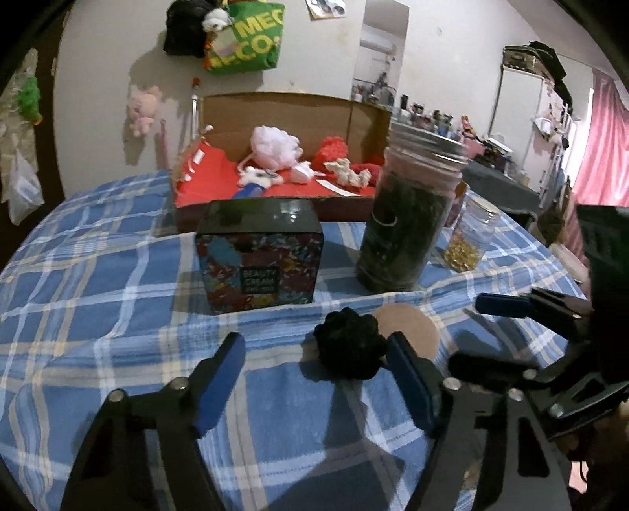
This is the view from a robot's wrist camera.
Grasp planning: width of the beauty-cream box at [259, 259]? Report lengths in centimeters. 6.8 centimeters
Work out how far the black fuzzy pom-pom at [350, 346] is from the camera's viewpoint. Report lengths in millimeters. 119 millimeters
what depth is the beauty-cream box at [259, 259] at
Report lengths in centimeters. 12.7 centimeters
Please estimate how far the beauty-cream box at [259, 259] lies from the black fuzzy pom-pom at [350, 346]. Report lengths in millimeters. 67 millimeters
